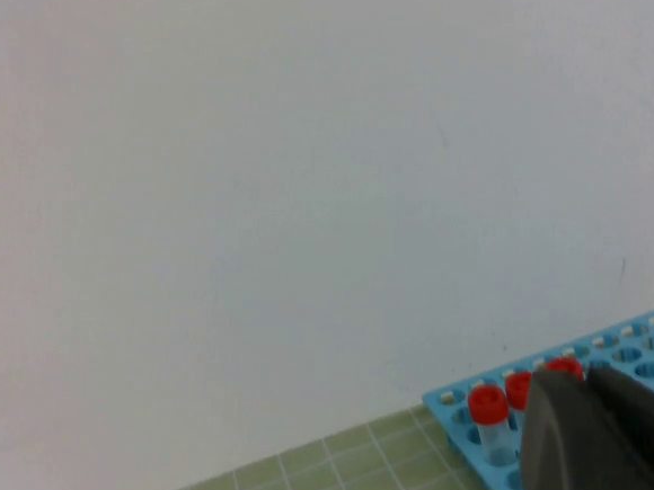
Query: Tell me the distance from the camera to the rack seen at (630, 350).
Result: 27.1 inches.
Query: Tell me how far into the scene the capped tube seen at (486, 411) sits, measured from the camera.
Result: 21.8 inches.
Query: Checking: how far is point (374, 415) from my camera right now?
Result: 30.0 inches.
Query: Please compare point (606, 45) and point (64, 5) and say which is nearer to the camera.
Result: Point (64, 5).
Query: I'm checking: point (280, 259) further than 70 inches from the camera?
Result: No.
